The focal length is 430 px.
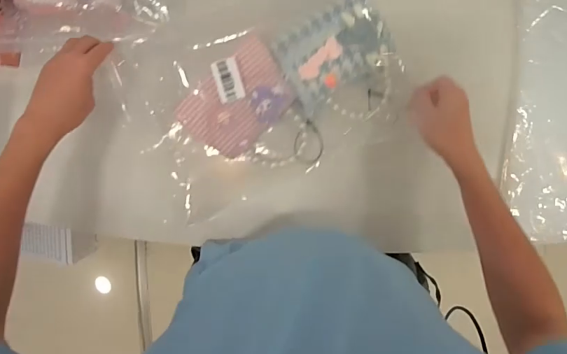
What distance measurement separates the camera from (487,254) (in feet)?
1.49

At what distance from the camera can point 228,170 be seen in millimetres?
596

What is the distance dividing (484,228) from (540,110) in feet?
0.92

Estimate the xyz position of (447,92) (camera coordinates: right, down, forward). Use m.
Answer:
(0.209, -0.106, 0.516)

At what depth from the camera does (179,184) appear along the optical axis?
59.7 cm

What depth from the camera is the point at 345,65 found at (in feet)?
1.79

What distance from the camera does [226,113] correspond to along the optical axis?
0.54 meters

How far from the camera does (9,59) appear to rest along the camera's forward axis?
57.6cm

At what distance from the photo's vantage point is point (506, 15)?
1.884 feet

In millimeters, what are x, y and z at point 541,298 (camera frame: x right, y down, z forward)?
(261, 138, 381)

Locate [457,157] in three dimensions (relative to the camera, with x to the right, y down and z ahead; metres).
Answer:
(0.206, -0.021, 0.485)

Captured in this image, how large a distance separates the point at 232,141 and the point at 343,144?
0.15 meters

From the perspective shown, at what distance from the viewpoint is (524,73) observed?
1.942 feet

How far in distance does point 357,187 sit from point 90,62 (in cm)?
39.1

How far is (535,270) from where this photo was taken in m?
0.40
